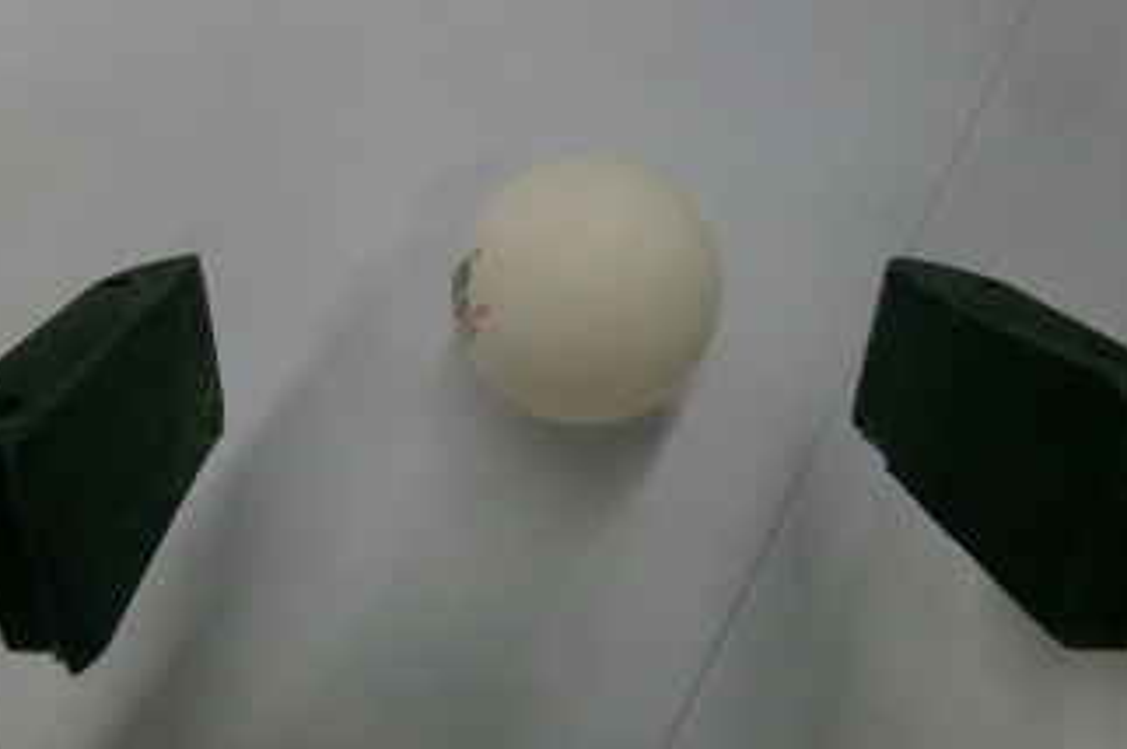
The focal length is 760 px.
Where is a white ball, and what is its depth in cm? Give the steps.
Pixel: (589, 264)
Edges: (456, 290), (719, 290)
Apparent size = 719 − 456 = 263 px
True size ≈ 3.7 cm
Distance = focal length × true size ÷ apparent size = 760 × 3.7 ÷ 263 = 10.7 cm
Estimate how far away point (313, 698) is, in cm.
10.8
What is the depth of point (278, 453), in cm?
12.0
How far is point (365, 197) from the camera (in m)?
0.139
